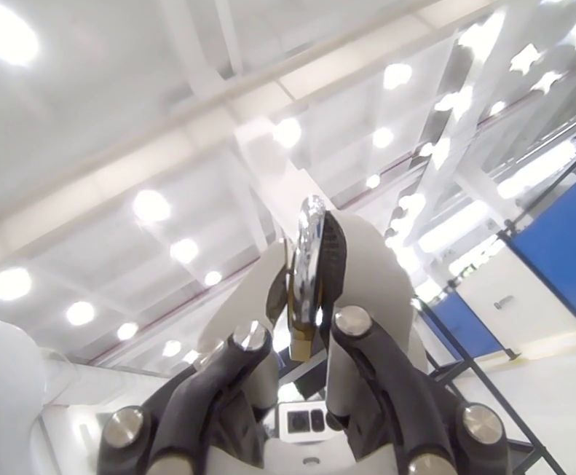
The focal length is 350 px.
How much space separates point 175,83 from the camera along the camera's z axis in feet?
12.509

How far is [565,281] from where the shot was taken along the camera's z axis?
108.43 inches

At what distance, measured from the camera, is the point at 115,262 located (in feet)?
16.063

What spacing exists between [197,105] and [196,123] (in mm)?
222

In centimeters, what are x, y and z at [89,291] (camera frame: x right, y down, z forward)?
(-277.8, 74.0, 503.3)

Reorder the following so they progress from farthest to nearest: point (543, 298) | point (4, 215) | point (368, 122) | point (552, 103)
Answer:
1. point (552, 103)
2. point (368, 122)
3. point (4, 215)
4. point (543, 298)

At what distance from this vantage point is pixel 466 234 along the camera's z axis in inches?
242.97

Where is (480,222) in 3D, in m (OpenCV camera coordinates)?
(3.518, -0.289, 6.110)

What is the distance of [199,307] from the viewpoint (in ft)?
21.461

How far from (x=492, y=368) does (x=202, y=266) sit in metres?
4.450

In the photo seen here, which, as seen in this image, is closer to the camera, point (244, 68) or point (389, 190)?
point (244, 68)

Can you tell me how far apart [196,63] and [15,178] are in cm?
222.0

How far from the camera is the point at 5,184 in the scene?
369.6cm

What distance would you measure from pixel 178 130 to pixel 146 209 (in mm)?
1129

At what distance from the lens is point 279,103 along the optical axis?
384.1 cm

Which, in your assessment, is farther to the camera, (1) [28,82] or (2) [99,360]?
(2) [99,360]

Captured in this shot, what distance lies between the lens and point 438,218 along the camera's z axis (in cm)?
660.2
